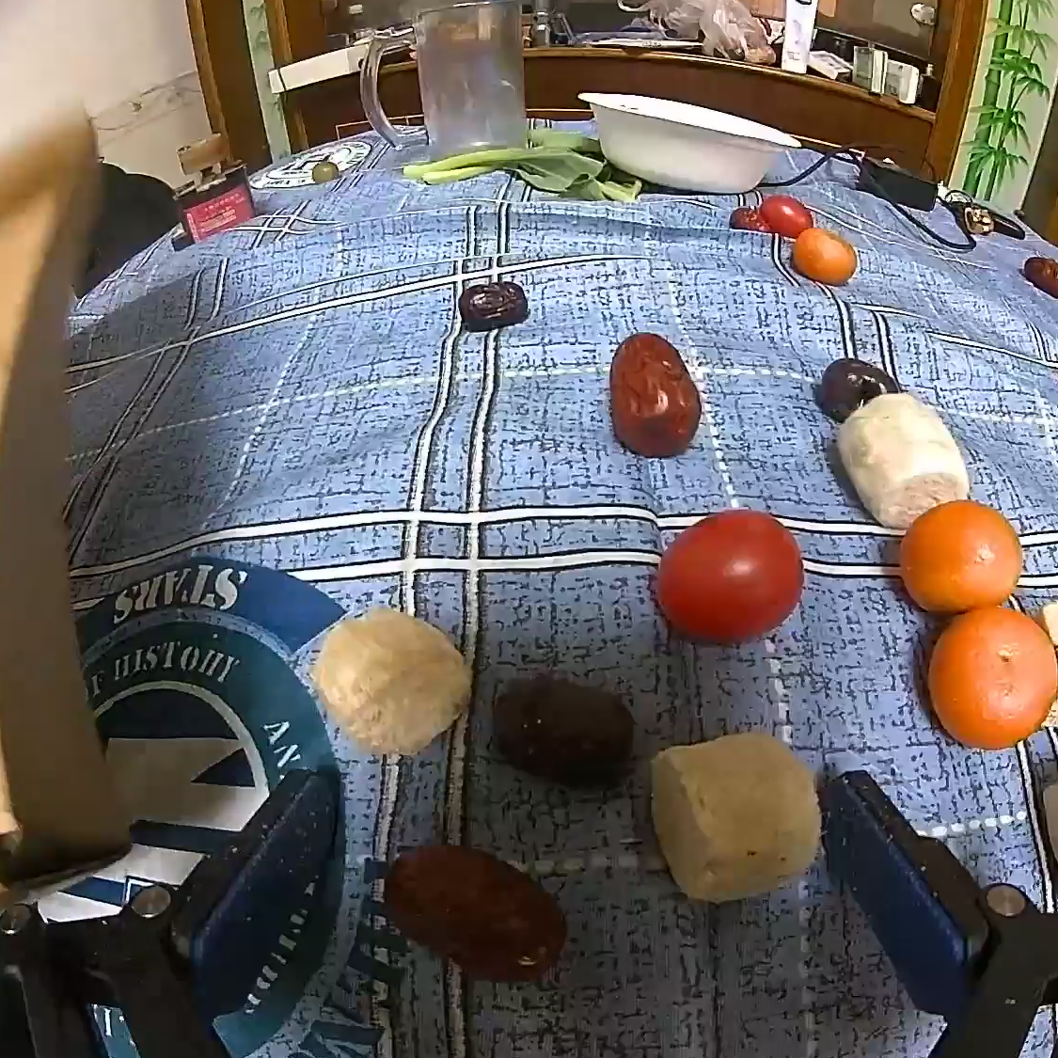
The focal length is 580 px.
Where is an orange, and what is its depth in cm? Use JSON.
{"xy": [992, 675], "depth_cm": 10.1}
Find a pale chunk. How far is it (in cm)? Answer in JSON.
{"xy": [731, 802], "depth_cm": 8.6}
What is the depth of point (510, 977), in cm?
8.3
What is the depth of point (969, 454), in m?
0.168
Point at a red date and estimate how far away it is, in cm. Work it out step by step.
Location: (653, 395)
Edges: (610, 394), (698, 394)
Size in pixels = 698 - 610 = 88 px
Real size ≈ 2.5 cm
Distance = focal length · real size / size in pixels = 580 · 2.5 / 88 = 16.5 cm
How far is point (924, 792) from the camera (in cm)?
10.9
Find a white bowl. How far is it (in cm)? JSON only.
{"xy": [673, 144], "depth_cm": 26.2}
